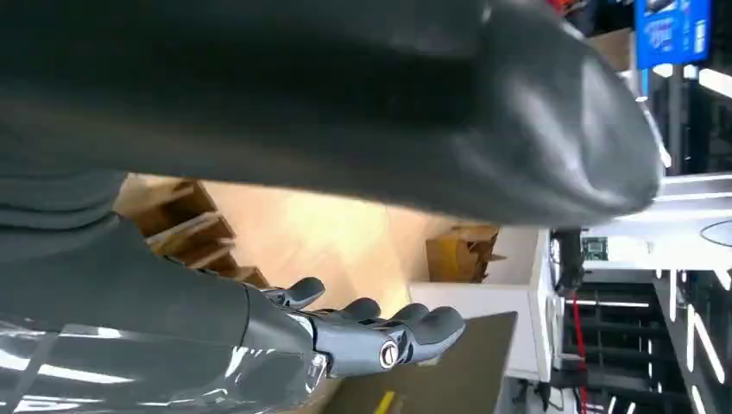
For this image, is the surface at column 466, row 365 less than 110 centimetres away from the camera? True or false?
True.

